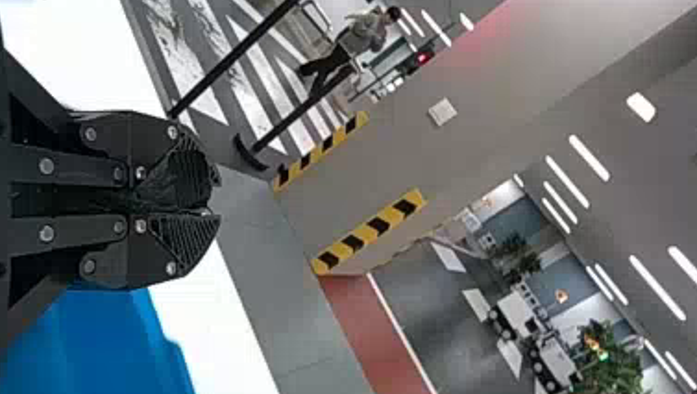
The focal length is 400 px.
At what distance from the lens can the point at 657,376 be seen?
10666 millimetres

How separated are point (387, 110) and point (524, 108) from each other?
77.6 centimetres

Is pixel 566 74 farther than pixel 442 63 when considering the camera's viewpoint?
No

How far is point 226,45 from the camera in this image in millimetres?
3920

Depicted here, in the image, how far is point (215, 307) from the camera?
0.42 metres

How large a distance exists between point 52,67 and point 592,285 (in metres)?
13.27

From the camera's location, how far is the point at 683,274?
5659 millimetres

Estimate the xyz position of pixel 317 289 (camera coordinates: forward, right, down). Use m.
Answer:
(2.369, -0.186, 0.546)

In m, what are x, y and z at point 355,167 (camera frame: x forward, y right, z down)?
(2.481, 0.045, -0.182)

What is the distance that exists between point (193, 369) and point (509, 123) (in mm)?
2107

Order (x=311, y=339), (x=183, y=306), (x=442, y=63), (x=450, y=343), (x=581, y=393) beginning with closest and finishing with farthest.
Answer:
1. (x=183, y=306)
2. (x=311, y=339)
3. (x=442, y=63)
4. (x=450, y=343)
5. (x=581, y=393)

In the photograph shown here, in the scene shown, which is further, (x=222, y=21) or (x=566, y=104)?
(x=222, y=21)

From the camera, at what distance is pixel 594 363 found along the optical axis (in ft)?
25.55

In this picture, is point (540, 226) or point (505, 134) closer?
point (505, 134)

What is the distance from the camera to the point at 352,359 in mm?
2214

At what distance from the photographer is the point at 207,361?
36.9cm

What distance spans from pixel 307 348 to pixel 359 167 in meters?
1.09

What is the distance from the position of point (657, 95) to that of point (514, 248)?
8670 mm

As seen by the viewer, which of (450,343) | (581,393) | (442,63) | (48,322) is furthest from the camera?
(581,393)

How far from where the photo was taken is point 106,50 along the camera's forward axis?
0.56m

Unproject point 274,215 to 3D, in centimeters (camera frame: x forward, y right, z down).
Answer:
(250.7, -46.1, 11.6)

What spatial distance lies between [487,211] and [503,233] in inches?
31.14

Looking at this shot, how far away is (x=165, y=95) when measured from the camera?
7.554 ft
